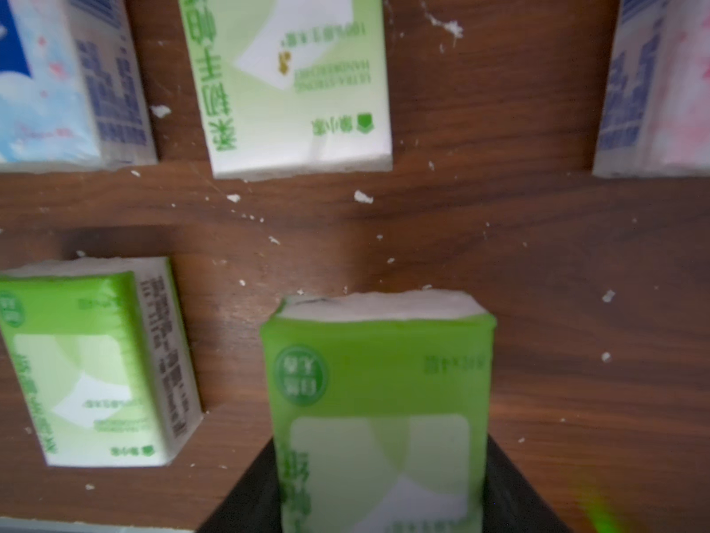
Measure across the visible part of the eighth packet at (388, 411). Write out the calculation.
True size ≈ 5.1 cm
Opposite edges: (271, 411), (488, 411)
Size in the image = 488 - 271 = 217 px
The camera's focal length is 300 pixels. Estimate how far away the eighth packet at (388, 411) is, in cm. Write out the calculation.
Distance from the camera = focal length × true size / size in the image = 300 × 5.1 / 217 = 7.1 cm
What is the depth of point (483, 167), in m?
0.11
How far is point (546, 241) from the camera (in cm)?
11.3
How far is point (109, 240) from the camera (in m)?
0.13
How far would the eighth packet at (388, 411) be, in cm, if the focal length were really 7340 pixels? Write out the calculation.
Distance from the camera = focal length × true size / size in the image = 7340 × 5.1 / 217 = 172.5 cm
